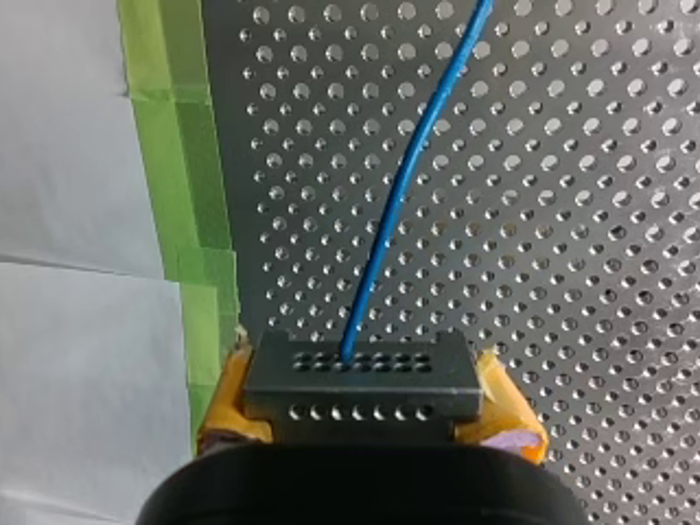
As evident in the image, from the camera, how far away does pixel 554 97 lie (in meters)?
0.355

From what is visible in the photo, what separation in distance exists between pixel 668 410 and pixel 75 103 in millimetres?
415

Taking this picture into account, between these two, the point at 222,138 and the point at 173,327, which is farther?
the point at 173,327

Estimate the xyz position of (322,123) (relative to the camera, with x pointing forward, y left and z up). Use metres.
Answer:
(0.384, 0.016, 0.080)

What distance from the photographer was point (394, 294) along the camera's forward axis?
1.370ft

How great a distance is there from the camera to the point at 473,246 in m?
0.395

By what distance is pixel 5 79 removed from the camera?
0.412 m

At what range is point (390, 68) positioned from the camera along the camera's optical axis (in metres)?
0.367

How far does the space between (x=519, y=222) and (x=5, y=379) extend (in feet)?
1.354

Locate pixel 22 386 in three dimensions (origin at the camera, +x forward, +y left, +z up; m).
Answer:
(0.522, 0.258, -0.098)

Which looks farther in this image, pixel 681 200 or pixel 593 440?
pixel 593 440

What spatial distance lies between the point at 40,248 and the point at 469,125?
0.987 ft

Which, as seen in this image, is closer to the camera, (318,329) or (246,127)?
(246,127)

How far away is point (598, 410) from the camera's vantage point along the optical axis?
0.426 m

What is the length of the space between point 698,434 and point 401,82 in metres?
0.290

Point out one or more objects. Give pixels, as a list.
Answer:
- dark grey connector [362,368]
- blue cable [401,184]

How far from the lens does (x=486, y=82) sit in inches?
14.11

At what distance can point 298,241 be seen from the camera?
417 mm
